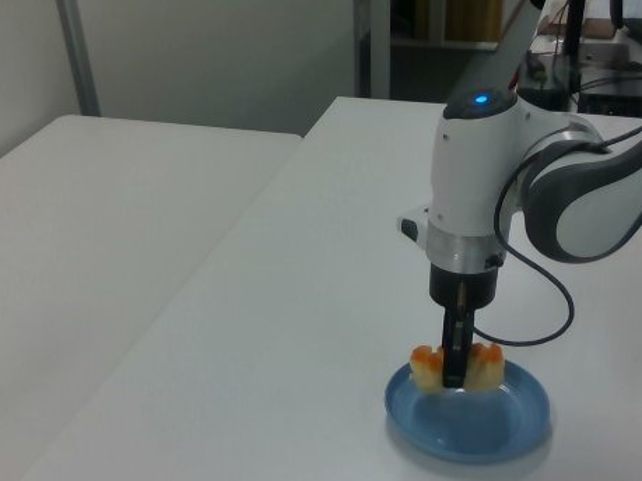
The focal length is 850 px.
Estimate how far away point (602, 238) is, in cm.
77.5
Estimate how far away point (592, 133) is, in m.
0.838
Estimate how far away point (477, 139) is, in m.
0.815
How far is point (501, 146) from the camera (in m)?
0.820
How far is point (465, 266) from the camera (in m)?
0.900
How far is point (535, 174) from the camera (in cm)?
81.4
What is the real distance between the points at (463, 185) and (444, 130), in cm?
5.7
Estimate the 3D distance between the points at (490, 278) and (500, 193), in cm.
11.1
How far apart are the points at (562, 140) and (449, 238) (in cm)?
14.6
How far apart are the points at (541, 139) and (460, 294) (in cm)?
18.5
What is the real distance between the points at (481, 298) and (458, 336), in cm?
5.0
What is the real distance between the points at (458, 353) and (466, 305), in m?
0.054
